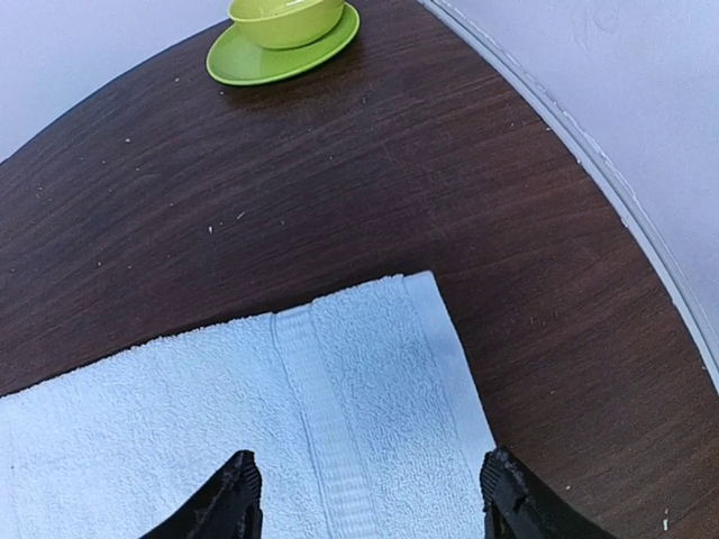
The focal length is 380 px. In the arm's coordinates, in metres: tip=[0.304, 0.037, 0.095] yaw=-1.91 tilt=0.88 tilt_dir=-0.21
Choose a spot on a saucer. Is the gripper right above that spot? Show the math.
Saucer: at (238, 62)
Spot straight below the gripper: (399, 456)
Error right in the image ≈ -0.129 m
Error up in the image ≈ 0.319 m
Image right, in the arm's axes = (cos(yaw), sin(yaw)) = (cos(-1.91), sin(-1.91)) = (-0.333, -0.943)
Image up, in the arm's axes = (-sin(yaw), cos(yaw)) = (0.943, -0.333)
Move = error right * image right + error up * image up = -0.129 * (-0.333, -0.943) + 0.319 * (0.943, -0.333) = (0.344, 0.015) m
New position = tip + move = (0.304, 0.037) + (0.344, 0.015) = (0.648, 0.052) m
Length of the move = sqrt(0.344^2 + 0.015^2) = 0.344 m
Lined up (within 0.02 m)? 0.344 >= 0.02, so no
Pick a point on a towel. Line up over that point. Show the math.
Towel: at (348, 392)
Spot straight below the gripper: (399, 456)
Error right in the image ≈ -0.022 m
Error up in the image ≈ 0.032 m
Image right, in the arm's axes = (cos(yaw), sin(yaw)) = (cos(-1.91), sin(-1.91)) = (-0.333, -0.943)
Image up, in the arm's axes = (-sin(yaw), cos(yaw)) = (0.943, -0.333)
Move = error right * image right + error up * image up = -0.022 * (-0.333, -0.943) + 0.032 * (0.943, -0.333) = (0.038, 0.010) m
New position = tip + move = (0.304, 0.037) + (0.038, 0.010) = (0.342, 0.047) m
Length of the move = sqrt(0.038^2 + 0.010^2) = 0.039 m
Lined up before moving (within 0.02 m)? 0.039 >= 0.02, so no
